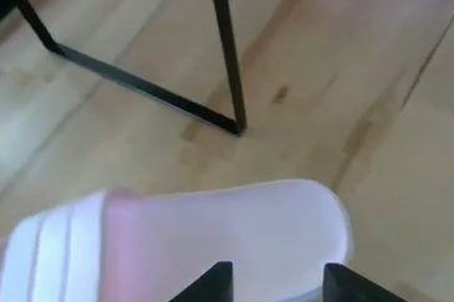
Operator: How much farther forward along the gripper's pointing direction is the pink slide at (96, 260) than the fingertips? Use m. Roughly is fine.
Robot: About 0.10m.
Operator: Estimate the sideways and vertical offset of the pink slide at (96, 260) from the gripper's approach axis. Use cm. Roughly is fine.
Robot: You'd move 9cm left and 4cm down.
